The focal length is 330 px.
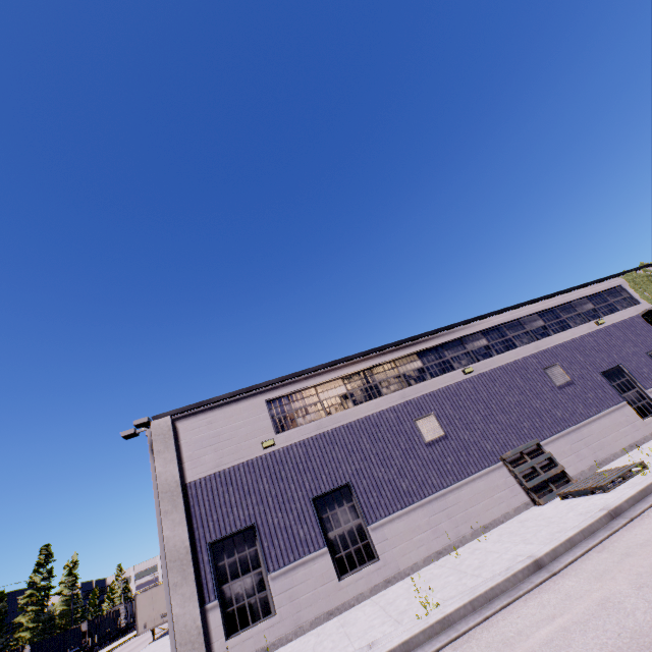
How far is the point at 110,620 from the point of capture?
55.5 meters

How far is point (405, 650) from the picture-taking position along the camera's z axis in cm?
612

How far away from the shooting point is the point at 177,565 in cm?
984

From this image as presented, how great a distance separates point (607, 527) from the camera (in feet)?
25.2

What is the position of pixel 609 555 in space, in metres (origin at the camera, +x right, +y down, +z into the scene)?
(5.62, 4.55, 6.46)

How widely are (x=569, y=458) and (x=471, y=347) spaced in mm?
5845

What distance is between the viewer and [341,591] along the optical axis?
10.1 meters

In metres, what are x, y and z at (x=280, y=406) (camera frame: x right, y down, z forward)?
(-1.85, 3.30, 13.28)

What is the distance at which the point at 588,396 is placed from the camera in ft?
49.3

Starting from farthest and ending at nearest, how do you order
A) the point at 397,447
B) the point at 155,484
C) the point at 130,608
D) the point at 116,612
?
the point at 130,608 > the point at 116,612 > the point at 155,484 > the point at 397,447

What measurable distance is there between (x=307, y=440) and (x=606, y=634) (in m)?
9.30

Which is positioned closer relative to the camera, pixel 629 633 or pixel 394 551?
pixel 629 633

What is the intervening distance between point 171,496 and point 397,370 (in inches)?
394

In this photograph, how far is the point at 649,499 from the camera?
8.16 metres

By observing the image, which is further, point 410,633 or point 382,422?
point 382,422

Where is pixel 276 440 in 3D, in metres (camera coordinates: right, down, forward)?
(-1.88, 4.36, 12.39)

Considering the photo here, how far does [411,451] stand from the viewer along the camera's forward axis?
12.7 meters

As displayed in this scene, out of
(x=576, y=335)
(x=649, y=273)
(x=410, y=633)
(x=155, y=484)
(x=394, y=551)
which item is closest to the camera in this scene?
(x=410, y=633)

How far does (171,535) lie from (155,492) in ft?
20.5

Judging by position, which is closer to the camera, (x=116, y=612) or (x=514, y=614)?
(x=514, y=614)

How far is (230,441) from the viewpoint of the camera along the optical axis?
480 inches

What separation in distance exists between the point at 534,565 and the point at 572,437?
8.95 meters

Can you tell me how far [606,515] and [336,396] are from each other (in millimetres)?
8821
